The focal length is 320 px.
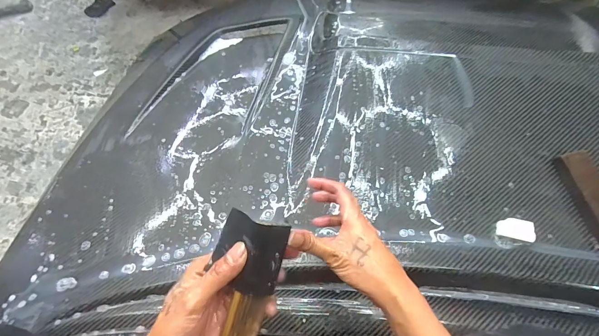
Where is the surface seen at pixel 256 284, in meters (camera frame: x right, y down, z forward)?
(-0.041, 0.111, 0.301)

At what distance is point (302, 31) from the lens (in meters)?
0.705

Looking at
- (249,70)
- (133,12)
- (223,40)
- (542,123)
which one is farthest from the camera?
(133,12)

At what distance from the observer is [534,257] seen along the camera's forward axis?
0.456 m

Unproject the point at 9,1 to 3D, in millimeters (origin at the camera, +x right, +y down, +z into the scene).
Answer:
(-1240, -712, 1357)

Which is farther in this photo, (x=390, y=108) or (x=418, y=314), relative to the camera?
(x=390, y=108)

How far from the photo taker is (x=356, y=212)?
351 millimetres

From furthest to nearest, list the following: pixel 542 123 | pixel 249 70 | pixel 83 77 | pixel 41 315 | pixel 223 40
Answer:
pixel 83 77, pixel 223 40, pixel 249 70, pixel 542 123, pixel 41 315

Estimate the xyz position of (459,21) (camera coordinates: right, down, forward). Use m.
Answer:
(0.382, -0.350, 0.758)

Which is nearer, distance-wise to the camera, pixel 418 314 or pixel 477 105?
pixel 418 314

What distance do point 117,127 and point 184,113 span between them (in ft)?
0.421

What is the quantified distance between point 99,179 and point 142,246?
0.517 ft

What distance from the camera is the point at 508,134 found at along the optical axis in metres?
0.527

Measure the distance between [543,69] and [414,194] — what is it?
348mm

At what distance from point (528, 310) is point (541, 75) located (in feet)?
1.307

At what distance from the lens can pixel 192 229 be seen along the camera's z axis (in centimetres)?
49.9

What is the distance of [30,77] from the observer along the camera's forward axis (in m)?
1.117

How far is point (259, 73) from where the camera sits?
657mm

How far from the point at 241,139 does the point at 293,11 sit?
39.2cm

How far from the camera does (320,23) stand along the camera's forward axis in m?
0.730

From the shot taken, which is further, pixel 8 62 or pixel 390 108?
pixel 8 62

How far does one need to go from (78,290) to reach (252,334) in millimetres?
302

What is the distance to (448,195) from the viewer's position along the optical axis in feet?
1.634
